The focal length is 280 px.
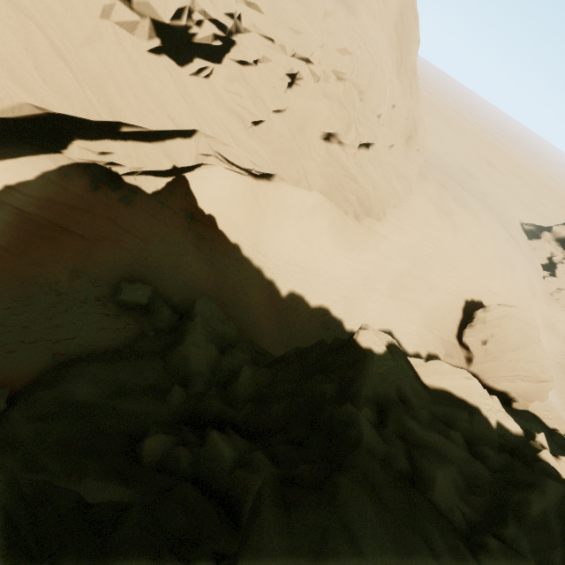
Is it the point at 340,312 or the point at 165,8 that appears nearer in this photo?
the point at 165,8

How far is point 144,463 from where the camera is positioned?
8.12m

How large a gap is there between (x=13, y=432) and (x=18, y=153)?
11776 mm

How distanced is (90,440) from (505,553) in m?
10.7

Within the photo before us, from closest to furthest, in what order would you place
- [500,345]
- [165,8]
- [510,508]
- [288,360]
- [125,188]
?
[510,508] < [288,360] < [165,8] < [125,188] < [500,345]

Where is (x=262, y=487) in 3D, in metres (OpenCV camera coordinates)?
(-0.34, 3.47, 4.77)

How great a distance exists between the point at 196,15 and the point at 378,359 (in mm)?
17901

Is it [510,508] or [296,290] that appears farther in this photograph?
[296,290]

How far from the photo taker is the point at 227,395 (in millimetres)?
10047

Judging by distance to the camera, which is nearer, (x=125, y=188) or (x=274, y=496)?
(x=274, y=496)

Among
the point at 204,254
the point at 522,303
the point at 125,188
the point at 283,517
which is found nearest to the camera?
the point at 283,517

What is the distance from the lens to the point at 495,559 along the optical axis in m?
5.38

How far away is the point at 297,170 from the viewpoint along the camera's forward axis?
2306 cm

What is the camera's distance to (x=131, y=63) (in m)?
13.5

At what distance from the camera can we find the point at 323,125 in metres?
22.5

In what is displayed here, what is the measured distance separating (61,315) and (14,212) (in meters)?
4.92

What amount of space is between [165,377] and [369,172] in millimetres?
26682

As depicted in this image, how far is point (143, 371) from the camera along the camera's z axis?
37.8ft

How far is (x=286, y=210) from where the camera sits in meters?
23.6

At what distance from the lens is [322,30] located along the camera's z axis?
61.2ft

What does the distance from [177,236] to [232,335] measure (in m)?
8.02

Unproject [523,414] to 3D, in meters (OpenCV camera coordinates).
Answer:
(13.93, 7.61, 16.30)

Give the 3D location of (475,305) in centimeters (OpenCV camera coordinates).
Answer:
(2213, 258, 3241)
